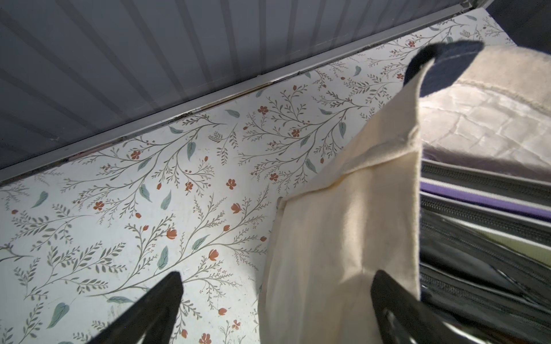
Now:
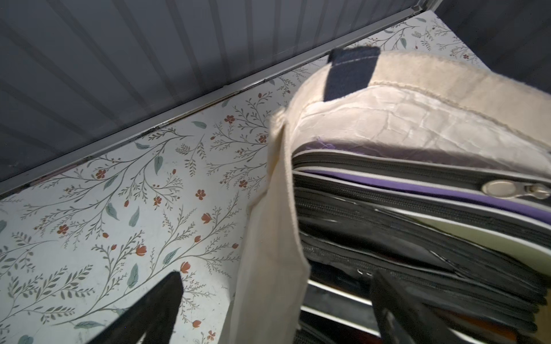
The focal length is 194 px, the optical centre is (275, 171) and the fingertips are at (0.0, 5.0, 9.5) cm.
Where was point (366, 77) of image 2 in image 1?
[456, 75]
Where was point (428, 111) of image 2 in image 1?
[511, 117]
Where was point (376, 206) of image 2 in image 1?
[441, 217]
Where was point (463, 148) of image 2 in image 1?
[547, 161]
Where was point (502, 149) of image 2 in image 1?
out of view
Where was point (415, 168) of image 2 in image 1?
[493, 179]
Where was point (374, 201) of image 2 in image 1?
[437, 210]
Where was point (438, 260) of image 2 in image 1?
[505, 281]
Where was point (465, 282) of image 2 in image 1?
[534, 308]
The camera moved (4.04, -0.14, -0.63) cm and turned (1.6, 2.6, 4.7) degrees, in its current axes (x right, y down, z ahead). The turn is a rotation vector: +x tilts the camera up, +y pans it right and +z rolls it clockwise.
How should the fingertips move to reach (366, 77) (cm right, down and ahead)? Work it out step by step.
Same point in image 1: (456, 75)
Lens distortion: small
Corrected for the turn = (456, 75) rotated by (-1.6, -2.6, -4.7) degrees = (430, 72)
Disparity in x = 430 - 366 = 64 px
Pixels from centre = 430 - 275 = 155 px
Depth = (focal length * move right - pixels from centre * move ahead) / disparity = (194 * 4.04 - 155 * (-0.63)) / 64 = (783.76 - (-97.65)) / 64 = 881.41 / 64 = 13.8 cm
Right of the camera ≈ 6.5 cm
Down from the camera ≈ -6.3 cm
From the fingertips = (right, down, depth) - fingertips = (6.5, -6.3, 13.8) - (0.0, 5.0, 9.5) = (6.5, -11.3, 4.3) cm
Between the fingers? no
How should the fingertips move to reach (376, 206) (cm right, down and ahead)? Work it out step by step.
Same point in image 1: (441, 217)
Lens distortion: small
Corrected for the turn = (441, 217) rotated by (-1.6, -2.6, -4.7) degrees = (430, 208)
Disparity in x = 430 - 376 = 54 px
Pixels from centre = 430 - 275 = 155 px
Depth = (focal length * move right - pixels from centre * move ahead) / disparity = (194 * 4.04 - 155 * (-0.63)) / 54 = (783.76 - (-97.65)) / 54 = 881.41 / 54 = 16.3 cm
Right of the camera = (x - centre x) * depth / focal length = (376 - 275) * 16.3 / 194 = 8.5 cm
Down from the camera = (y - centre y) * depth / focal length = (206 - 171) * 16.3 / 194 = 2.9 cm
From the fingertips = (right, down, depth) - fingertips = (8.5, 2.9, 16.3) - (0.0, 5.0, 9.5) = (8.5, -2.1, 6.8) cm
Between the fingers? no
